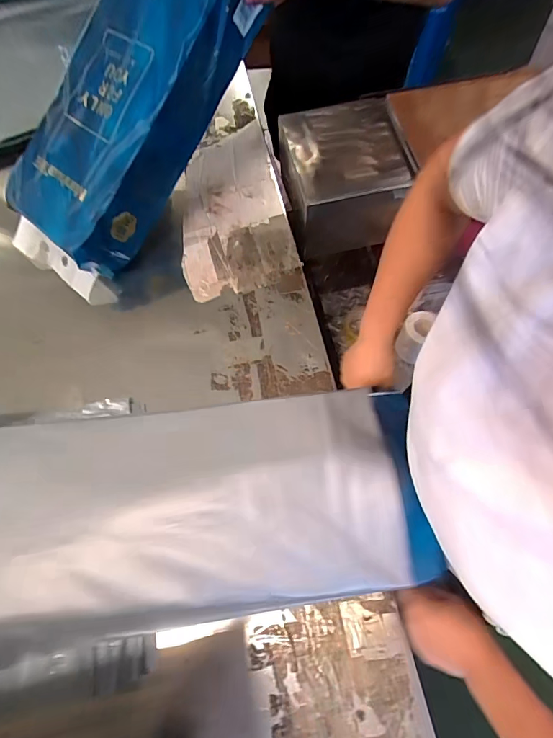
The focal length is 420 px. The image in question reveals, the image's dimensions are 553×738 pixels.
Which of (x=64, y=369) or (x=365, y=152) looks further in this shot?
(x=365, y=152)

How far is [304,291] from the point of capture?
0.737 m

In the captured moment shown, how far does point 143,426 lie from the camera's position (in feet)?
1.729

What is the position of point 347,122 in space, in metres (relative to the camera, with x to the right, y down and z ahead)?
(0.131, -0.455, 0.771)

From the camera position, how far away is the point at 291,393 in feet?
2.171

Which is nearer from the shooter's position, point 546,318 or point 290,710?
point 546,318

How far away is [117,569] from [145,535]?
0.043m

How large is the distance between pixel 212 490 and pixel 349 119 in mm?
696

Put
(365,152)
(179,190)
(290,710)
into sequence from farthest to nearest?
(179,190) → (365,152) → (290,710)

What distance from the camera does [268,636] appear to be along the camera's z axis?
1.737 ft

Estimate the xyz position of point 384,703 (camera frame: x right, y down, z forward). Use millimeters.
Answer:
(128, 398, 497)

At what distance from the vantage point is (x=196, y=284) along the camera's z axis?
733 millimetres

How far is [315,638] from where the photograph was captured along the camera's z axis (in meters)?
0.528

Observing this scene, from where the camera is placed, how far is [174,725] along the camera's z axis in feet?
1.767

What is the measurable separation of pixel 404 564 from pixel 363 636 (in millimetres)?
149

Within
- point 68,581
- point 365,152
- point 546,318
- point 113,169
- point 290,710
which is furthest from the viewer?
point 365,152

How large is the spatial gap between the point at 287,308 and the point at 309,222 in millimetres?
178

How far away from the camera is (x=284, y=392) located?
661 millimetres

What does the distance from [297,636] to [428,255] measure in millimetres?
489

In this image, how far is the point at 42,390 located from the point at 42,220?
26.4 centimetres

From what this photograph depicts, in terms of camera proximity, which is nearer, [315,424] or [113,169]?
[315,424]

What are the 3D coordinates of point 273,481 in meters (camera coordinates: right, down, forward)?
(-0.004, 0.129, 0.482)

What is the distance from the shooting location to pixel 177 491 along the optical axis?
483 millimetres
